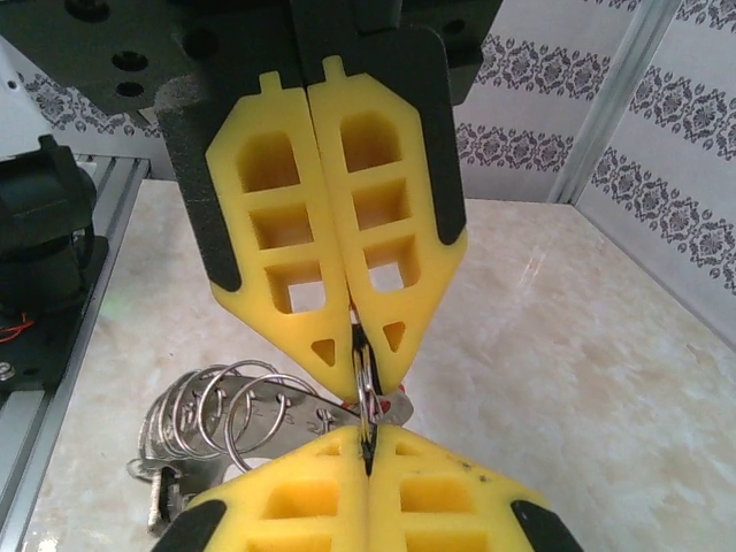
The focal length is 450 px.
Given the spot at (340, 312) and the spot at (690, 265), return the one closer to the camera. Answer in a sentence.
The spot at (340, 312) is in front.
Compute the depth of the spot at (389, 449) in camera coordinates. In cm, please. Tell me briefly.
Estimated at 8.0 centimetres.
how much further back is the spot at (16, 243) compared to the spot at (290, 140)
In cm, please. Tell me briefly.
23.8 centimetres behind.
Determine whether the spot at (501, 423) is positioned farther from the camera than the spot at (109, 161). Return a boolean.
False
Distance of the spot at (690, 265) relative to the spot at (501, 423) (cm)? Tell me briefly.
Estimated: 44.7 centimetres.
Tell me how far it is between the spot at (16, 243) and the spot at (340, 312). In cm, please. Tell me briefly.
Close to 33.8 centimetres.
